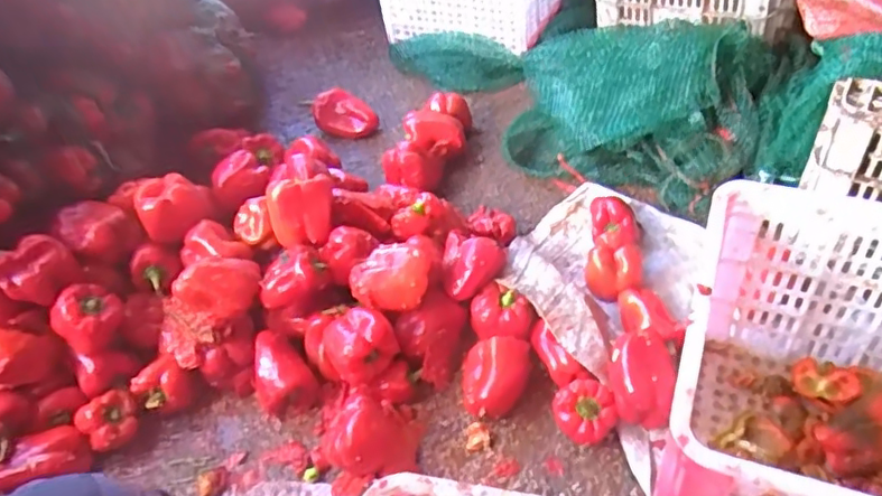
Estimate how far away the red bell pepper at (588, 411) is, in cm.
84.7
